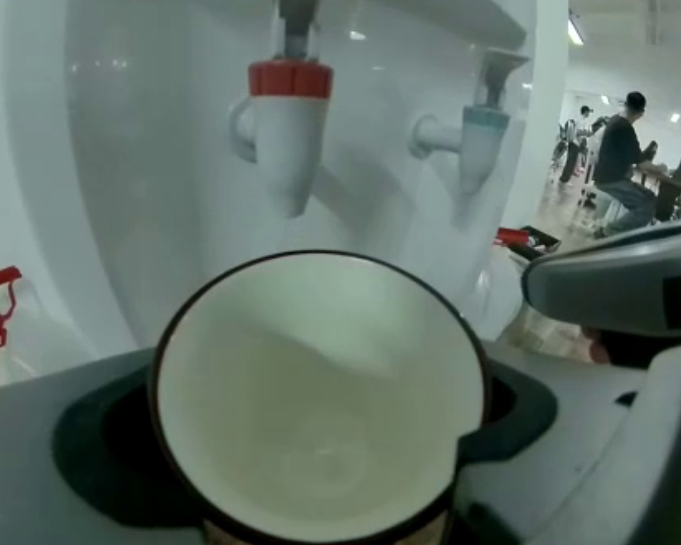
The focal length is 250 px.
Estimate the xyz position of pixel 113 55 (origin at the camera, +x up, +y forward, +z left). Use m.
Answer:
(0.069, 0.043, 0.076)

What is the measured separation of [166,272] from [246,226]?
1.75 inches

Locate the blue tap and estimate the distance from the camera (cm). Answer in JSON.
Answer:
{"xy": [481, 144], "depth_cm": 10.7}

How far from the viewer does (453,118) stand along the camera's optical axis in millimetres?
137

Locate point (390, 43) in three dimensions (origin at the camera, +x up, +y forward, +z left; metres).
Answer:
(0.109, 0.089, -0.027)

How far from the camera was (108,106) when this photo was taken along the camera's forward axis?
0.172 ft

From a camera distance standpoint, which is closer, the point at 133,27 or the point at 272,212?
the point at 133,27

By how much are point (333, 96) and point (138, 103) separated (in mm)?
81

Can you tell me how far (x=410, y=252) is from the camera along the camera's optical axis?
7.35 inches

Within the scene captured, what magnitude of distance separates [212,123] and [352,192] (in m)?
0.080

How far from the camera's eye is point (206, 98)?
6.9cm

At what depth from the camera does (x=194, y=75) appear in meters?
0.062

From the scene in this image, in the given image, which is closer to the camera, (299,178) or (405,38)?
(299,178)

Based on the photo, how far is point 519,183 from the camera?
82.3 centimetres

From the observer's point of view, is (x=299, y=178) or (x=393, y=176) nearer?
(x=299, y=178)

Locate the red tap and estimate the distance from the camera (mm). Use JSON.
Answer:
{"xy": [287, 131], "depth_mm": 53}

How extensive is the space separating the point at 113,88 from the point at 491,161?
0.171 meters

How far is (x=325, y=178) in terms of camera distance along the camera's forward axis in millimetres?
118

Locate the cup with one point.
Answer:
(313, 396)

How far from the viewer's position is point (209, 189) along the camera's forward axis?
0.093m
